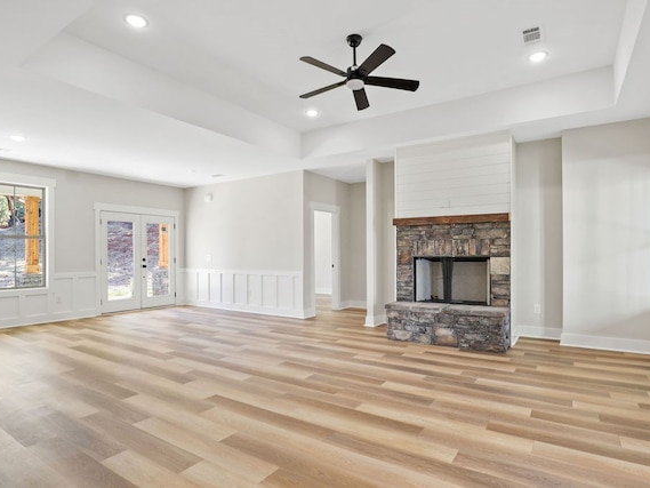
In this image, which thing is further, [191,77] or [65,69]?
[191,77]

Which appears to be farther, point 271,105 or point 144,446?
point 271,105

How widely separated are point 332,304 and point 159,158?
13.9ft

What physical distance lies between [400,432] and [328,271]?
27.8 ft

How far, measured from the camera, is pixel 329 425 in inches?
103

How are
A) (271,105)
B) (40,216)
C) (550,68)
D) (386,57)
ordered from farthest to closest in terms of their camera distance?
(40,216) → (271,105) → (550,68) → (386,57)

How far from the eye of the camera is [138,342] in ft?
16.7

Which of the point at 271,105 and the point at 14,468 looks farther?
the point at 271,105

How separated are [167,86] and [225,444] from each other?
3.64 meters

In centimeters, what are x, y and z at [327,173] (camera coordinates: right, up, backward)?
(5, 133, -728)

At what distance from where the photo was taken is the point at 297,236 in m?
6.98

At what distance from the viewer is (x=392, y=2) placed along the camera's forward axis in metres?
2.96

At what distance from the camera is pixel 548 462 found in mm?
2122

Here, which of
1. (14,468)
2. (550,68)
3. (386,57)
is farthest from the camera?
(550,68)

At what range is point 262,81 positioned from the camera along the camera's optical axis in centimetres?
437

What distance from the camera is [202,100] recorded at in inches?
183

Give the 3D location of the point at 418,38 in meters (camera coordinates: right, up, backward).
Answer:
(0.84, 1.85, -3.47)

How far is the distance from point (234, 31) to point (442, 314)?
3742 millimetres

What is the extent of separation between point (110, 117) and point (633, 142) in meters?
5.89

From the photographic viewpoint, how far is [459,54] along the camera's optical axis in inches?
147

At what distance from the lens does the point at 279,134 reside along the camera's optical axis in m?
5.79

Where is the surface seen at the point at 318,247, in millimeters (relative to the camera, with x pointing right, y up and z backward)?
(-191, -99, -11068)

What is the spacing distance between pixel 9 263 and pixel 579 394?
25.9 feet
